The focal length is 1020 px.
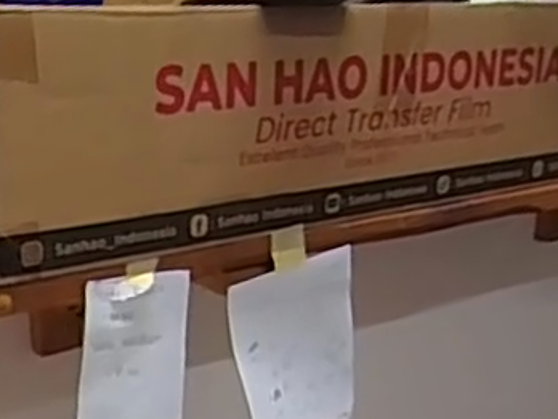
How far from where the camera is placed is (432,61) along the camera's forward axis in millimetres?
778

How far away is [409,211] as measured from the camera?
0.799 metres

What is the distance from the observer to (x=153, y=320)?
64.9cm

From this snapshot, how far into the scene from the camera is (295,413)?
744 millimetres

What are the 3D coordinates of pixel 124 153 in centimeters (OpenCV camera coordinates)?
(-9.3, -3.4, 60.6)

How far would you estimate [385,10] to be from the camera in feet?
2.401

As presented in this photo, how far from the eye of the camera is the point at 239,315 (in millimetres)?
700

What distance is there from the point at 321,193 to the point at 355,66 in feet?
0.301

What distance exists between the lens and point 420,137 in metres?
0.787

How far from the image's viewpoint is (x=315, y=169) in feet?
2.360

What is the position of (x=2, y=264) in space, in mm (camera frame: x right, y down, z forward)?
(-158, 31, 575)

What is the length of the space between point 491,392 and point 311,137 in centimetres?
113.8

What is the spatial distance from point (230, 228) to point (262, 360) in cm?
10.5

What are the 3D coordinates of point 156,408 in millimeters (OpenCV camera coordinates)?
(-81, 131, 665)

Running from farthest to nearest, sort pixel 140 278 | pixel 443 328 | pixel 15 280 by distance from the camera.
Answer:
pixel 443 328 > pixel 140 278 > pixel 15 280

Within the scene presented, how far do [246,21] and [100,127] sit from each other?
0.407ft

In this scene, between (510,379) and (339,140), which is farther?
(510,379)

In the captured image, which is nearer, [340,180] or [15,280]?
[15,280]

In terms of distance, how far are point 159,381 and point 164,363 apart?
12 mm

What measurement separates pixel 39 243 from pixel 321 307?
0.800 ft

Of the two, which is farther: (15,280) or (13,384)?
(13,384)

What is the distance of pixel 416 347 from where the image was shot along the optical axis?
5.665 ft

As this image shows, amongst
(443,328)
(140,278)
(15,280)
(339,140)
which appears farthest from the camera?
(443,328)
